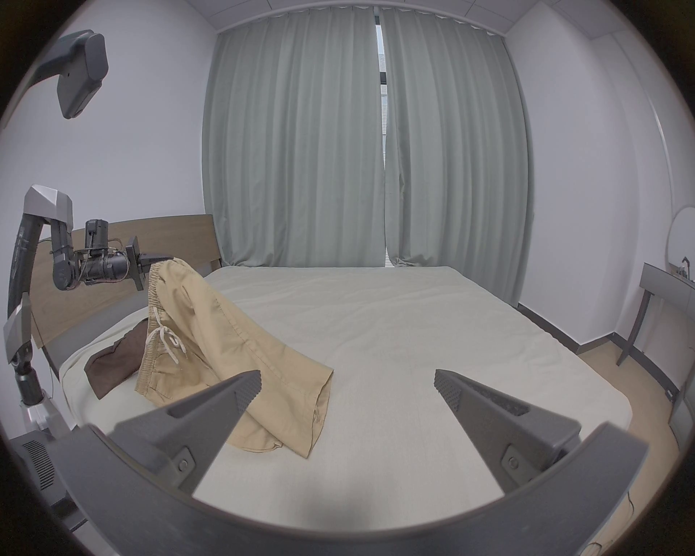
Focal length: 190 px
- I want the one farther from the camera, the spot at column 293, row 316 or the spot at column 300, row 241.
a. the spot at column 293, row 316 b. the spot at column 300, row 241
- b
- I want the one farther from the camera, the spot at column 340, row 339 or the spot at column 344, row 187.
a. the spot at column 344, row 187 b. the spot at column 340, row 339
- a
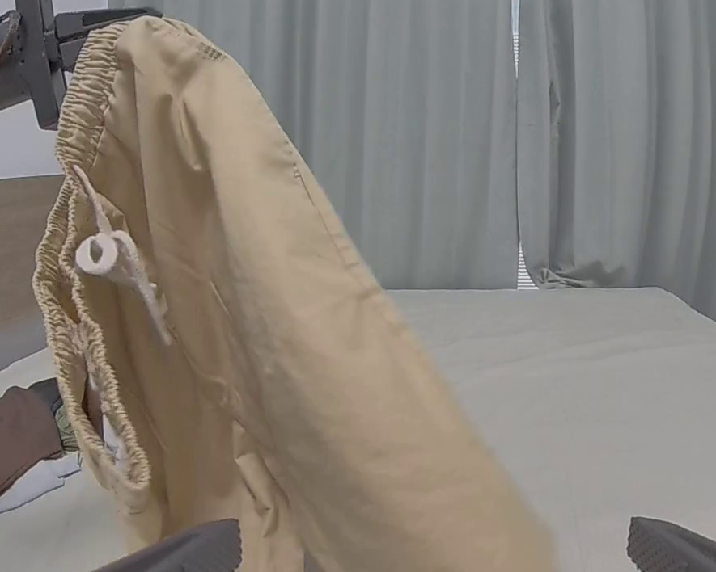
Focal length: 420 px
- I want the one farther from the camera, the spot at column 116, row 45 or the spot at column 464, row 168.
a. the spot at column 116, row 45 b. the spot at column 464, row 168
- b
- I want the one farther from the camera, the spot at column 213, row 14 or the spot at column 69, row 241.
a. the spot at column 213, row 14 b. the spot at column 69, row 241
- a
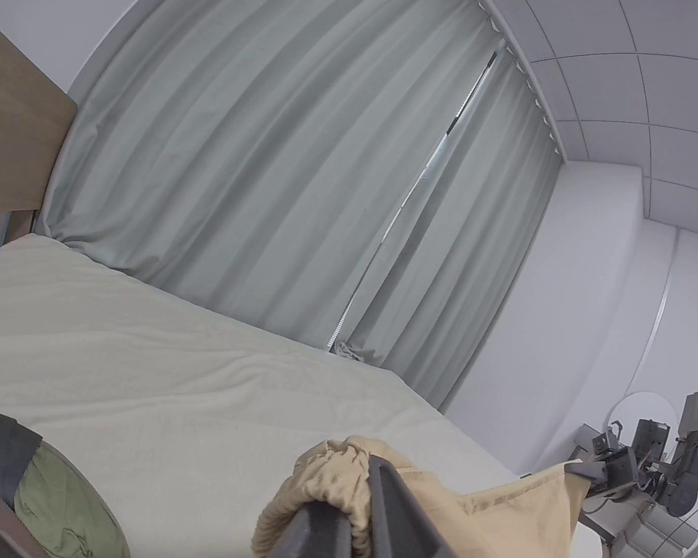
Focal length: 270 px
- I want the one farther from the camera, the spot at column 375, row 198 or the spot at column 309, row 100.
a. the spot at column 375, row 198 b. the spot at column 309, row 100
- a
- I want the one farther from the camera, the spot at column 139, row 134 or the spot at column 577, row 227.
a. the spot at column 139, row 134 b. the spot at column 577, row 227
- b
